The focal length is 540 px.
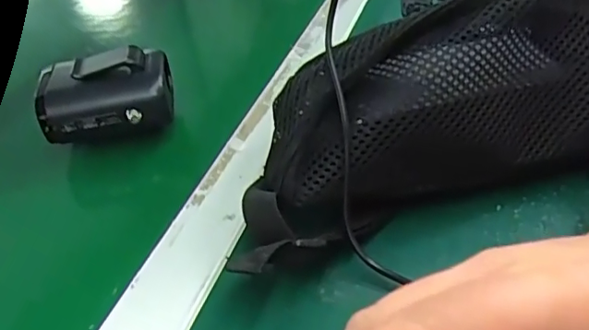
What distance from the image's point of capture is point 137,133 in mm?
364

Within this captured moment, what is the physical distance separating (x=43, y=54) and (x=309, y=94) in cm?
110.1

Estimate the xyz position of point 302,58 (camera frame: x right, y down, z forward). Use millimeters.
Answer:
(6, -86, 434)

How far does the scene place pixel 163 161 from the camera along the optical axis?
0.38 m

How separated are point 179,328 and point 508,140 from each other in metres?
0.19

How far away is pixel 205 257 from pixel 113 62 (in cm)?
15.6

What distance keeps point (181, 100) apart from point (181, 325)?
3.401 feet

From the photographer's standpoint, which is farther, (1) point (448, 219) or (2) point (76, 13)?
(2) point (76, 13)

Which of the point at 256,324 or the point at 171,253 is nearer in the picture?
the point at 256,324

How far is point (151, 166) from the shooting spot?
0.38 m

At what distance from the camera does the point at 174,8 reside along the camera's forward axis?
3.579ft

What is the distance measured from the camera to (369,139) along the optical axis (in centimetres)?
25.7

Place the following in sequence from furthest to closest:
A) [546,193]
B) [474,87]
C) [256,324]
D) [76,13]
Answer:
[76,13], [546,193], [474,87], [256,324]

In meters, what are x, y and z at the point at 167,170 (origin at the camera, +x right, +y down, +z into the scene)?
(-0.092, 0.004, 0.390)

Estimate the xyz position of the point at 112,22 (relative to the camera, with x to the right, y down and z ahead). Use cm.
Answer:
(-38.3, -30.0, 113.2)

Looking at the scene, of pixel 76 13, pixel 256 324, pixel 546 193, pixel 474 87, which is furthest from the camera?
pixel 76 13

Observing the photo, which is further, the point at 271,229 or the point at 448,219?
the point at 448,219

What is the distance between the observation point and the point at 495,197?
28.8cm

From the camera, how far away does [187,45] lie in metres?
1.17

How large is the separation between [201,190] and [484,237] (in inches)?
6.25

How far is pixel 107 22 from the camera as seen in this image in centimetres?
113.9

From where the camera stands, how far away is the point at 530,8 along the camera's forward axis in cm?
26.2

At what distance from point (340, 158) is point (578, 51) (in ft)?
0.46
